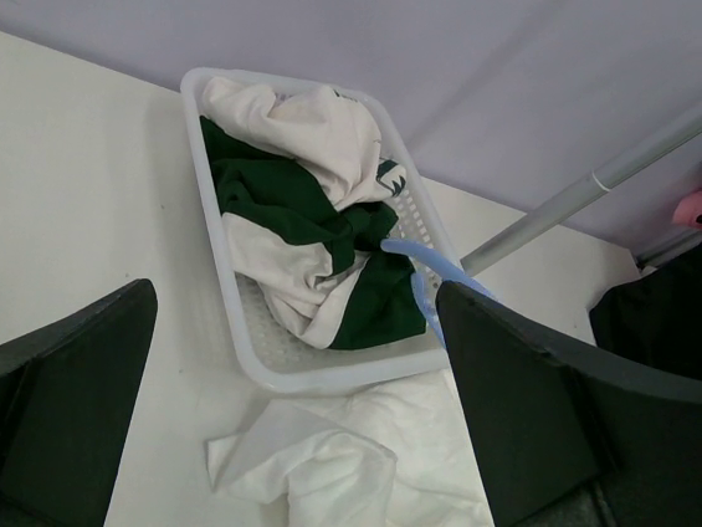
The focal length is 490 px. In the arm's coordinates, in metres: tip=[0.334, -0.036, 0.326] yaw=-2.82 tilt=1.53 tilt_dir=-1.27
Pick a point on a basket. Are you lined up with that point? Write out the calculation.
Basket: at (336, 374)
Going straight down, the gripper lands at: (140, 479)
Error right in the image ≈ 0.121 m
Error up in the image ≈ 0.070 m
Image right, in the arm's axes = (cos(yaw), sin(yaw)) = (cos(-2.82), sin(-2.82)) = (-0.949, -0.316)
Image up, in the arm's axes = (-sin(yaw), cos(yaw)) = (0.316, -0.949)
Move = error right · image right + error up · image up = 0.121 · (-0.949, -0.316) + 0.070 · (0.316, -0.949) = (-0.093, -0.105) m
Goal = tip + move = (0.334, -0.036) + (-0.093, -0.105) = (0.241, -0.141) m
Distance to move = √((-0.093)² + (-0.105)²) = 0.140 m
Lined up (within 0.02 m)? 0.140 ≥ 0.02, so no
